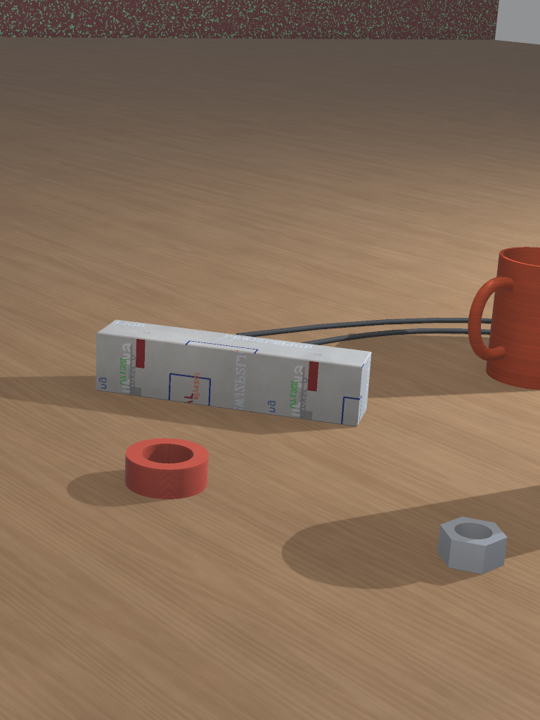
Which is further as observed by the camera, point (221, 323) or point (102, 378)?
point (221, 323)

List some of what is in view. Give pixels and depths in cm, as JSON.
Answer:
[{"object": "box", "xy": [233, 372], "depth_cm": 88.7}]

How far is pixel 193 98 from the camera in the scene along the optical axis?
2857mm

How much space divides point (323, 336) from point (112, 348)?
0.24 m

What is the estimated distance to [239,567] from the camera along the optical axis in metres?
0.66

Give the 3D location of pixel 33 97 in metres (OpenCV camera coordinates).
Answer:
(-0.512, -0.568, 2.703)

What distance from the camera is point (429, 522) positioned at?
0.73 metres

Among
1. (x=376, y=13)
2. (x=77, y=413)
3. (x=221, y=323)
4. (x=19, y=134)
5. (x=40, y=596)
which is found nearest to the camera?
(x=40, y=596)

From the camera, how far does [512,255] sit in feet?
3.31

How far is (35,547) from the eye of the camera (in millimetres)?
673

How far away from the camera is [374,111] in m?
2.82

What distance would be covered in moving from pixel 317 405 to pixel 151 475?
17.8 centimetres

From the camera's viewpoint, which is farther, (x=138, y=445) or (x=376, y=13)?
(x=376, y=13)

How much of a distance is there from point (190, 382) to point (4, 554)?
0.866ft

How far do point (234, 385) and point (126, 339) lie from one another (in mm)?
86

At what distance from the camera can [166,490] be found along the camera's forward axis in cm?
74.0

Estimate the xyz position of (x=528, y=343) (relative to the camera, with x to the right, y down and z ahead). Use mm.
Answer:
(200, -13, 969)

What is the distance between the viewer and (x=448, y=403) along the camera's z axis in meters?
0.94
